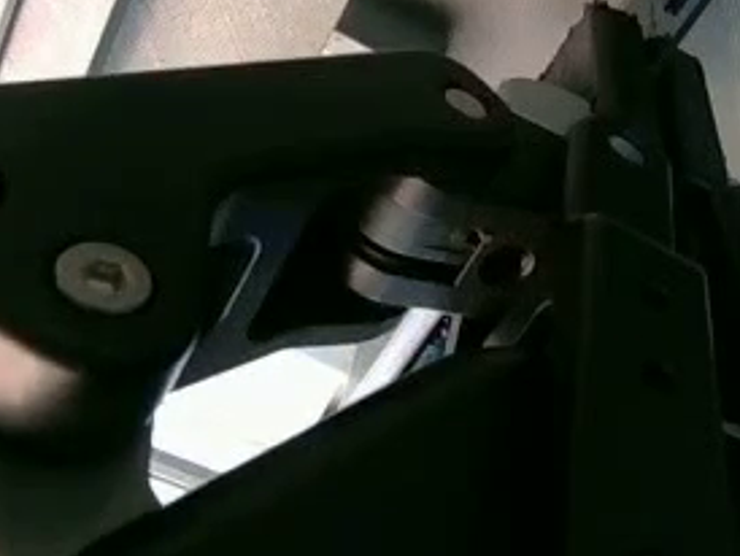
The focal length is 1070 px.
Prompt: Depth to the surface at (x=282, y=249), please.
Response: Roughly 107 mm.

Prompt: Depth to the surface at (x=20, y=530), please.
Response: Roughly 77 mm.

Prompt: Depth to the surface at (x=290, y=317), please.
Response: Roughly 113 mm.

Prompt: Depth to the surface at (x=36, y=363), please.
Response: Roughly 76 mm.

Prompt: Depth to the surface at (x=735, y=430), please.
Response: Roughly 97 mm.

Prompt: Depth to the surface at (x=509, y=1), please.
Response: Roughly 163 mm.

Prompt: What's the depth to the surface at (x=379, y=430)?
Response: Roughly 81 mm.

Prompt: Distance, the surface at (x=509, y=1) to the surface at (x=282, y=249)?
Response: Roughly 75 mm.

